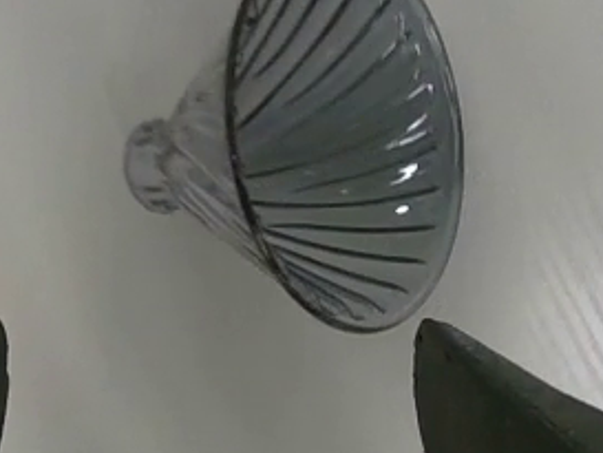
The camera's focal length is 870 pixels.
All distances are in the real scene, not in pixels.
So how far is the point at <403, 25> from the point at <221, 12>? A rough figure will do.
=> Approx. 63 mm
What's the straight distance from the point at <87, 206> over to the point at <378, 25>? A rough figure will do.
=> Approx. 120 mm
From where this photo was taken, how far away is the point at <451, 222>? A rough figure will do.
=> Approx. 278 mm
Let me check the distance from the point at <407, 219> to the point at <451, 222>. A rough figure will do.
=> Approx. 14 mm
